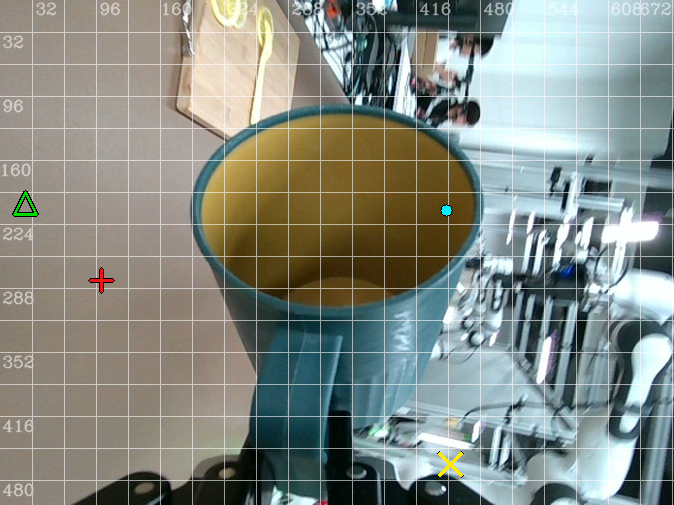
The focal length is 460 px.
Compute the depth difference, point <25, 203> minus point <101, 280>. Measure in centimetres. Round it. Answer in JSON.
{"estimate_cm": -9}
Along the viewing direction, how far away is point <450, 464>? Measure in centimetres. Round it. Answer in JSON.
{"estimate_cm": 122}
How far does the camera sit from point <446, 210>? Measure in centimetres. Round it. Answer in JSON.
{"estimate_cm": 15}
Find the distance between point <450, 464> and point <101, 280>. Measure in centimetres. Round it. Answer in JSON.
{"estimate_cm": 108}
